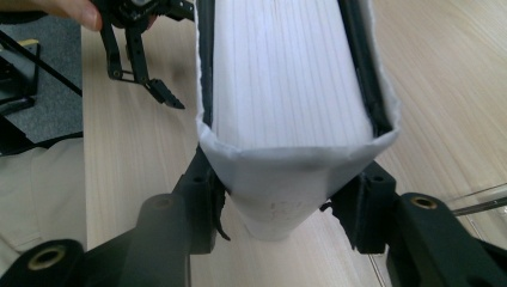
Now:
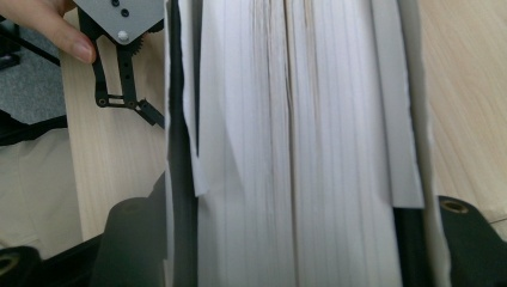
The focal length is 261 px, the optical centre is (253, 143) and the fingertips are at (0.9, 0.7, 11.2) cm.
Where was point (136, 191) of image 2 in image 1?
[144, 190]
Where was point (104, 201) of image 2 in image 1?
[112, 201]
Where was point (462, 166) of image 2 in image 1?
[446, 148]
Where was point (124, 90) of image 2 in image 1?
[136, 66]
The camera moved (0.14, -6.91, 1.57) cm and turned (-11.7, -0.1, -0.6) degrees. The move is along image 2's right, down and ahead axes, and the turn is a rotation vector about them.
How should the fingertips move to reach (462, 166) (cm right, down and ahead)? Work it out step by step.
Same point in image 1: (446, 148)
Lens distortion: small
Corrected for the turn = (446, 148) rotated by (11.7, 0.1, 0.6) degrees = (450, 96)
Shift in y = 96 - 166 = -70 px
Pixels from centre = 96 - 143 = -47 px
Depth = (focal length * move down - pixels from centre * move ahead) / shift = (261 * (-6.91) - (-47) * 1.57) / (-70) = (-1803.51 - (-73.79)) / (-70) = -1729.72 / (-70) = 24.7 cm
Right of the camera ~ 20.0 cm
Down from the camera ~ 2.3 cm
Offset = (right, down, depth) - fingertips = (20.0, 2.3, 24.7) - (0.9, 0.7, 11.2) = (19.1, 1.6, 13.5) cm
Between the fingers? no
